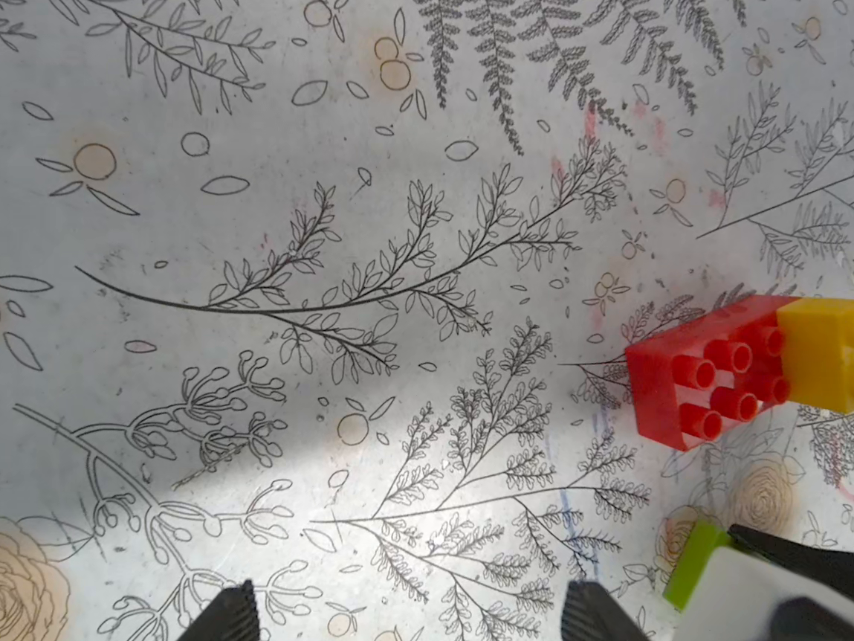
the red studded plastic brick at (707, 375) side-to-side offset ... 9.6cm to the right
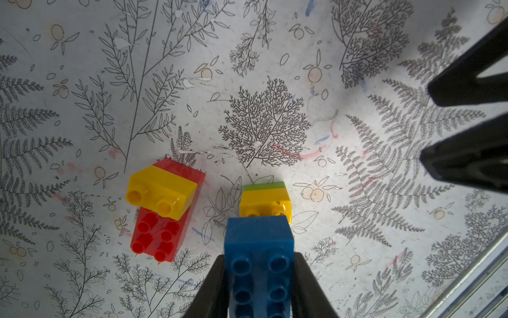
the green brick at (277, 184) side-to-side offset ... 1.5cm to the right
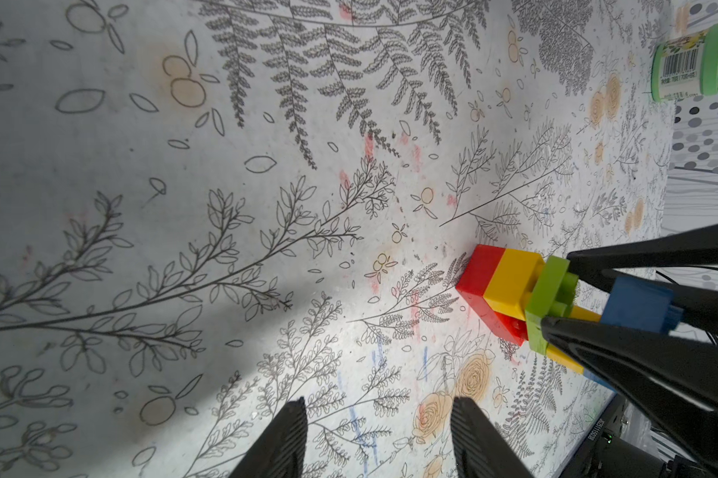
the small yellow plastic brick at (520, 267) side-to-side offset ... 7.7cm to the right
